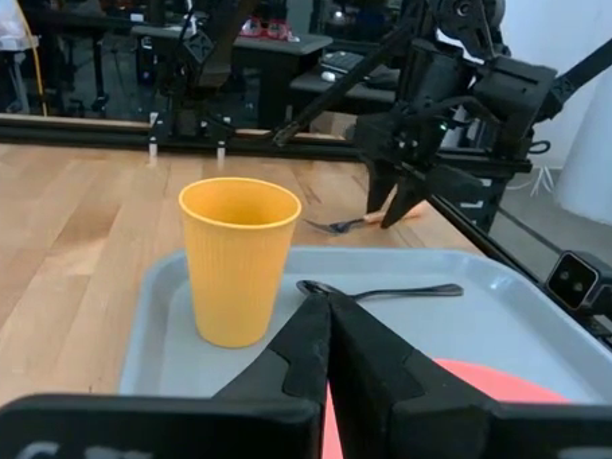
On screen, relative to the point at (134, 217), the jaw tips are lower.
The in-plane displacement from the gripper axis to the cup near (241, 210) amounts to 44 mm to the left and 39 mm down.
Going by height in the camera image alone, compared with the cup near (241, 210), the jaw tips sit lower.
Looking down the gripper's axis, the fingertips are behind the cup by 217 mm.
